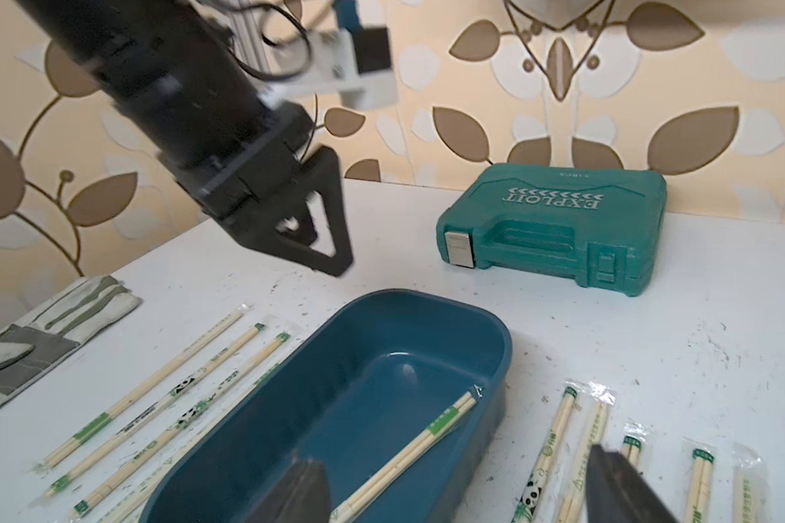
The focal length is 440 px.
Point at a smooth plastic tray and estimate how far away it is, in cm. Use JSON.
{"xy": [405, 348], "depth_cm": 42.2}
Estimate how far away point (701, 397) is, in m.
0.342
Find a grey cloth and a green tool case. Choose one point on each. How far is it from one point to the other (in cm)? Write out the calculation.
Grey cloth: pixel (31, 348), depth ≈ 53.6 cm
Green tool case: pixel (537, 219), depth ≈ 50.7 cm
Gap across the image ≈ 62.5 cm
Depth gap = 53.6 − 50.7 = 2.9 cm
Distance = √(gap across the image² + depth gap²) = √(62.5² + 2.9²) = 62.6 cm
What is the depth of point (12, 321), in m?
0.643
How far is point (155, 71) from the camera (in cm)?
20.2
